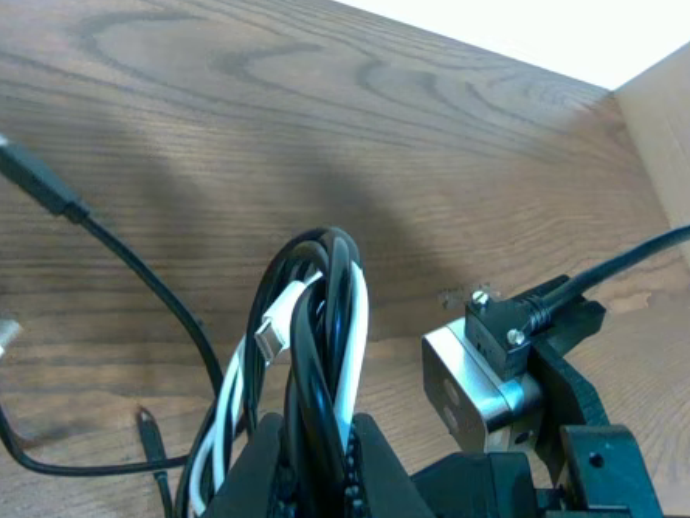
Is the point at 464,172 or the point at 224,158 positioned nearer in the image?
the point at 224,158

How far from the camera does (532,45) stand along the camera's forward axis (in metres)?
0.668

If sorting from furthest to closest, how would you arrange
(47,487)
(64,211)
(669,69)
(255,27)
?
(669,69) > (255,27) > (64,211) > (47,487)

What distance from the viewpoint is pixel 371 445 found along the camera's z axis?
0.078m

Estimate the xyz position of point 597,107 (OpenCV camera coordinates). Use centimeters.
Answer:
(38.6, -23.1, 79.0)

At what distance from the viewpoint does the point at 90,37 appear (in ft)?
1.052

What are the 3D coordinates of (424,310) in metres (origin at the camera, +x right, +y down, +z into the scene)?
(0.063, 0.042, 0.411)

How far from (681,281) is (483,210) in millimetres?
418

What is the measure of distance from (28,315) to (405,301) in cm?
26.1

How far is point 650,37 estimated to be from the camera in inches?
28.55

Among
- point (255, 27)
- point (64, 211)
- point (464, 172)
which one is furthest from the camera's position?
point (464, 172)

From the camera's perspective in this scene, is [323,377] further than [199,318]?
No

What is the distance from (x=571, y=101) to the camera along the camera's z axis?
29.16 inches

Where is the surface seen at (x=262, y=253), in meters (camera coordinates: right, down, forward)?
(-0.056, -0.004, 0.340)

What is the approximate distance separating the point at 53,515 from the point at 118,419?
0.050 meters

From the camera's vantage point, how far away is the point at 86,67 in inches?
12.28

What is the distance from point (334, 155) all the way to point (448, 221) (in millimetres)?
130

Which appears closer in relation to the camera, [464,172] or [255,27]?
[255,27]

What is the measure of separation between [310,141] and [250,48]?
89mm

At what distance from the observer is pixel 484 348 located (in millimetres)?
174

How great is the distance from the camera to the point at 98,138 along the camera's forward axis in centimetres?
30.0

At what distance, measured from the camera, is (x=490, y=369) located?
171mm

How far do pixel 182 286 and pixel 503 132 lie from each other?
1.435 ft
